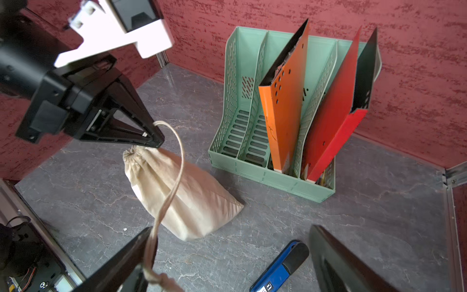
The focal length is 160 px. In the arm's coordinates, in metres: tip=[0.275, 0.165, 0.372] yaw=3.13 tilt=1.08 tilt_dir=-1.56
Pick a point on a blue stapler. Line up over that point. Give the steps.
Blue stapler: at (278, 270)
Where the gripper would land: (238, 259)
Error right in the picture ≈ 0.083 m
Error up in the picture ≈ -0.019 m
Picture right, in the arm's axes = (cos(yaw), sin(yaw)) = (cos(3.13), sin(3.13)) = (-1.000, 0.012)
Picture up, in the arm's axes = (-sin(yaw), cos(yaw)) = (-0.012, -1.000)
Move = error right × picture right + error up × picture up = 0.083 × (-1.000, 0.012) + (-0.019) × (-0.012, -1.000) = (-0.083, 0.020) m
New position = tip + move = (0.275, 0.165) + (-0.083, 0.020) = (0.192, 0.185) m
Distance to move = √((-0.083)² + 0.020²) = 0.085 m
Already lined up (within 0.02 m)? 0.085 ≥ 0.02, so no
